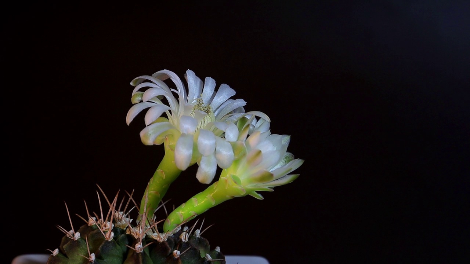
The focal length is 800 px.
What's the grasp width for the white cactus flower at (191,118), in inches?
Best guess: 1.7 inches.
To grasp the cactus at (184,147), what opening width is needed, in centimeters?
Approximately 6.2 centimeters.
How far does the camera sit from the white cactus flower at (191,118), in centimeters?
Approximately 27.8 centimeters.
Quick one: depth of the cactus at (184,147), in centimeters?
The camera is 27.0 centimeters from the cactus at (184,147).
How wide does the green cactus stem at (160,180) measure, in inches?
Approximately 0.3 inches.
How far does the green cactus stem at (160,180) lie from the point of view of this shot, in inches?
The depth is 11.9 inches.
